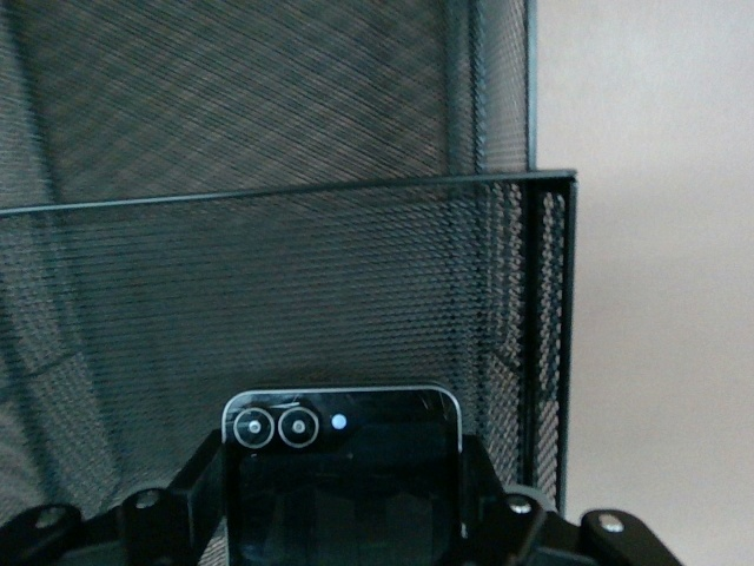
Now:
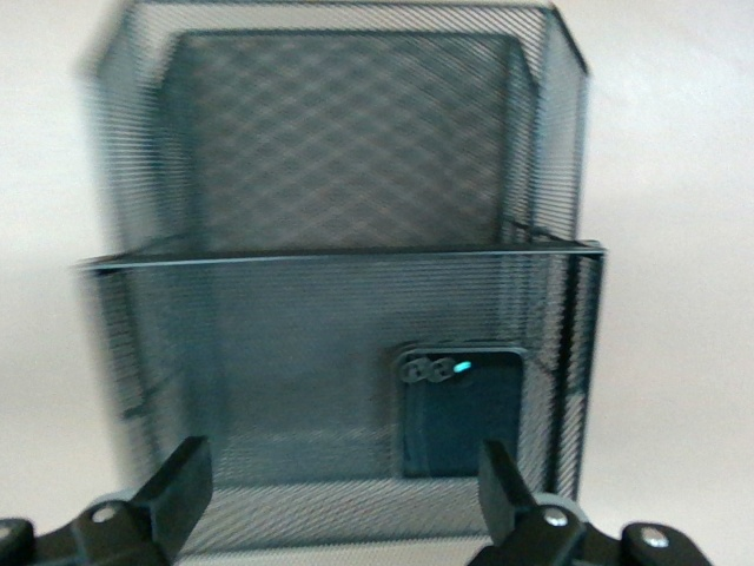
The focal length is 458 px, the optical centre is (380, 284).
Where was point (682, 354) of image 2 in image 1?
[692, 332]
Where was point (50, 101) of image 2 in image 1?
out of view
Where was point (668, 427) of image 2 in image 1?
[679, 423]
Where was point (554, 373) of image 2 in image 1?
[521, 370]
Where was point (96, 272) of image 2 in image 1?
out of view
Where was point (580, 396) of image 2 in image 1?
[555, 404]
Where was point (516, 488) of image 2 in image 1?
on the gripper
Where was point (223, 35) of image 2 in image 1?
out of view
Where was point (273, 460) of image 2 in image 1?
hidden
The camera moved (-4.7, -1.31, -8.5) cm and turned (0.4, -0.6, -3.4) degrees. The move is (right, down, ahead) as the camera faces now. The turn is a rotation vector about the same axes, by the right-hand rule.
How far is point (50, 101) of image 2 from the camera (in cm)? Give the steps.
Match in image 1: out of view, so can't triangulate
Depth ~ 32.3 cm
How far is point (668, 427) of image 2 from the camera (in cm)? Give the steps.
Match in image 1: (679, 423)
Lens distortion: small
With the camera's turn undone = (679, 423) rotated by (-0.4, 0.6, 3.4) degrees = (678, 445)
Shift in y = 445 - 427 = 18 px
Pixels from centre = 445 - 284 = 161 px
Depth = (focal length * move down - pixels from centre * move ahead) / shift = (458 * (-1.31) - 161 * (-8.5)) / 18 = (-599.98 - (-1368.5)) / 18 = 768.52 / 18 = 42.7 cm
